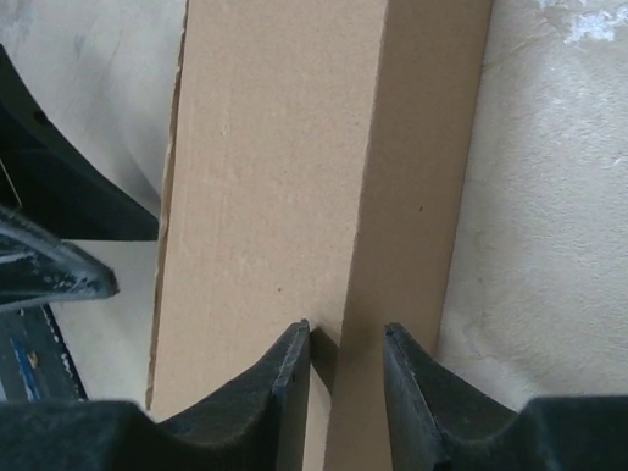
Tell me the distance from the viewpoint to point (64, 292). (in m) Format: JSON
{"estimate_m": 0.227}

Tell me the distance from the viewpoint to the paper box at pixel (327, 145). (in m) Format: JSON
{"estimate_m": 0.146}

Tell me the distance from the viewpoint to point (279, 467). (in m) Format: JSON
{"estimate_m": 0.085}

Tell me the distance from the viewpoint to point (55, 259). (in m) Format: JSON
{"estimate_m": 0.220}

